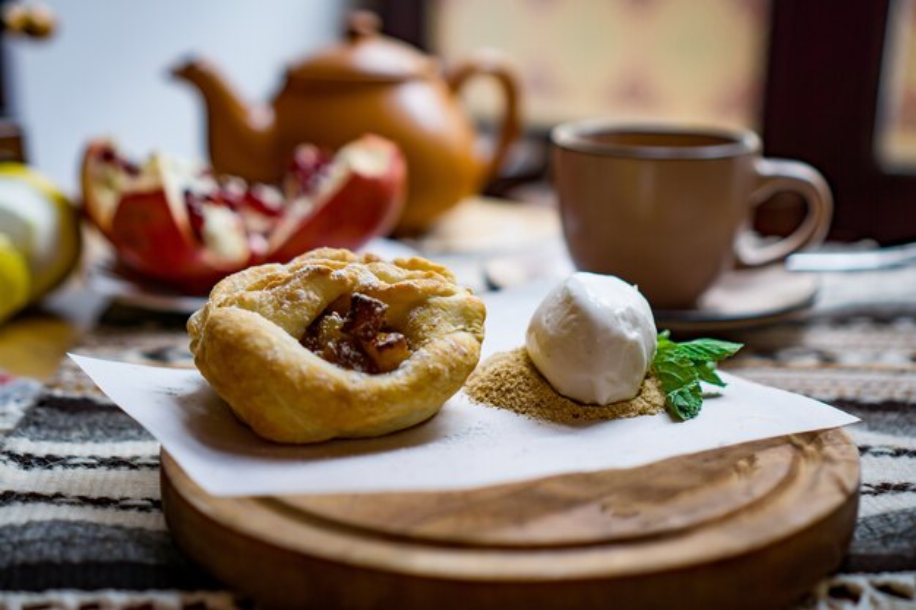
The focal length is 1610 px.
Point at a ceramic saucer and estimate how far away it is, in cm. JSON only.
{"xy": [710, 310], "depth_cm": 71.3}
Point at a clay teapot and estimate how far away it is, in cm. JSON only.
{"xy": [362, 108], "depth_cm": 84.4}
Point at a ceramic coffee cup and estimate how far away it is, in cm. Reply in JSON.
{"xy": [673, 202], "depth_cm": 69.6}
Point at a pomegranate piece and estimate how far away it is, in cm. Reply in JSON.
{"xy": [237, 212], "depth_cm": 76.4}
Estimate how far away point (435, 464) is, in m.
0.54
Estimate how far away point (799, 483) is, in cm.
53.6
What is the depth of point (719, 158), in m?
0.69
